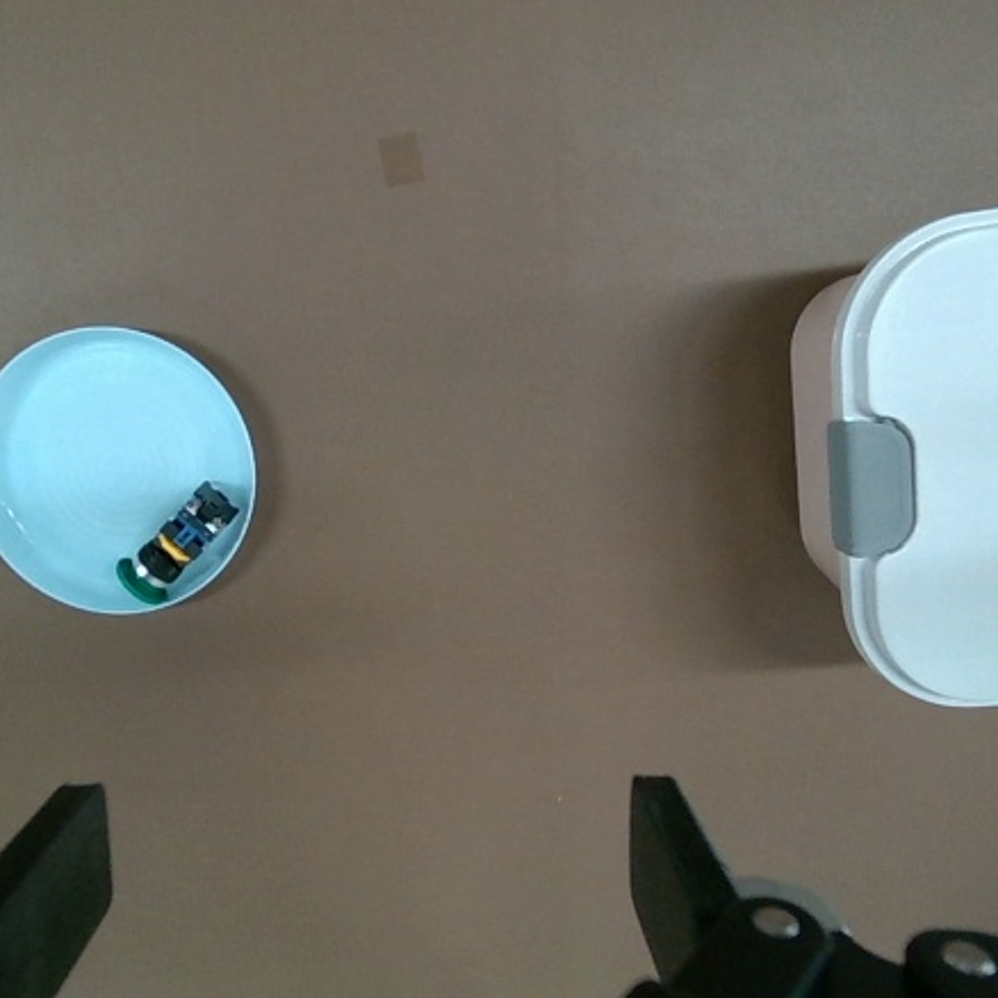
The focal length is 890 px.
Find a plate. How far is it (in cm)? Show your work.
Location: (101, 427)
Opposite edges: (111, 329), (111, 614)
Size in pixels = 614 − 329 = 285 px
True size ≈ 18.3 cm
Distance = focal length × true size ÷ size in pixels = 890 × 18.3 ÷ 285 = 57.1 cm
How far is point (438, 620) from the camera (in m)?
0.583
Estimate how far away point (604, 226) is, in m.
0.539
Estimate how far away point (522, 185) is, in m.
0.537
